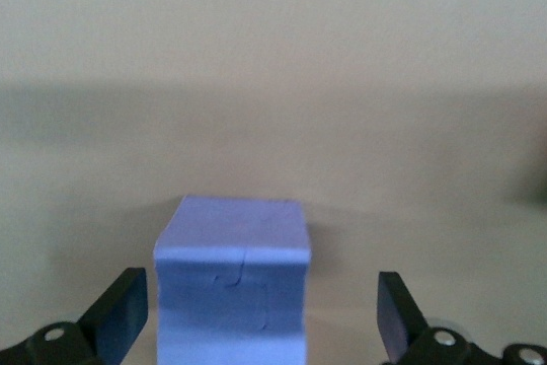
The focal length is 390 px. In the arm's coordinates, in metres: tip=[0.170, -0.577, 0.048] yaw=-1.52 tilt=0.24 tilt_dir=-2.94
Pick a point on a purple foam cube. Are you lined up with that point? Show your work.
Purple foam cube: pixel (232, 300)
Where the gripper would land: (263, 290)
Gap right in the image: about -0.012 m
Gap up in the image: about 0.001 m
Image right, in the arm's axes = (cos(yaw), sin(yaw)) = (cos(-1.52), sin(-1.52)) = (0.051, -0.999)
Image up, in the arm's axes = (-sin(yaw), cos(yaw)) = (0.999, 0.051)
Move = gap right * image right + gap up * image up = -0.012 * (0.051, -0.999) + 0.001 * (0.999, 0.051) = (0.000, 0.012) m
New position = tip + move = (0.170, -0.577) + (0.000, 0.012) = (0.170, -0.565) m
Length of the move = sqrt(0.000^2 + 0.012^2) = 0.012 m
Lined up (within 0.02 m)? 0.012 < 0.02, so yes
